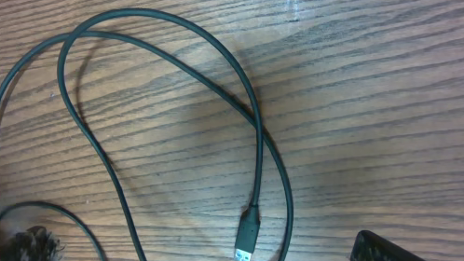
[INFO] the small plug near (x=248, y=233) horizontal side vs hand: right
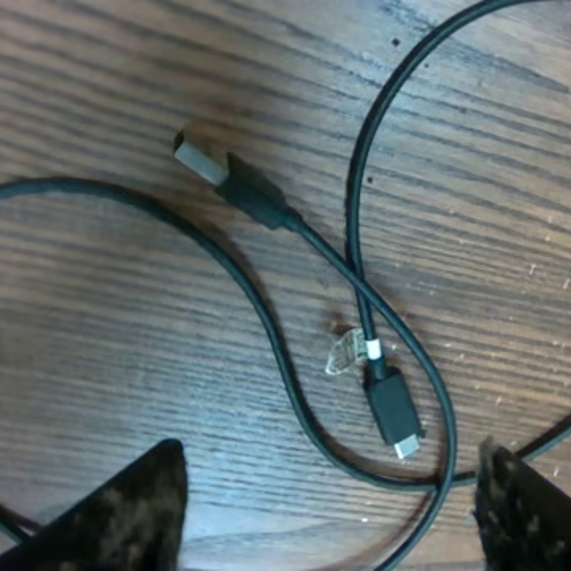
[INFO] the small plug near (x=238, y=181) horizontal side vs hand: left
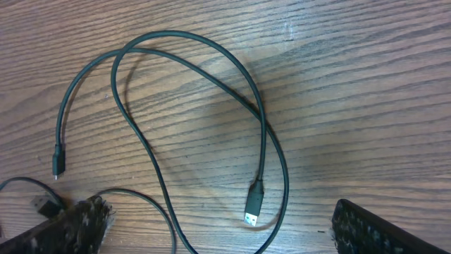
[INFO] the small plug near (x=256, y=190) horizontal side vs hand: right
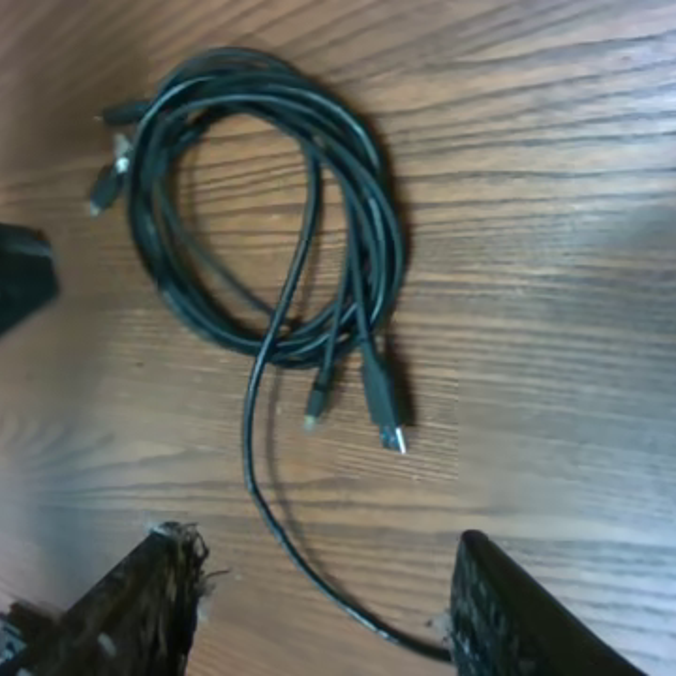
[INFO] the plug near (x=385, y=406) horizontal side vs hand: right
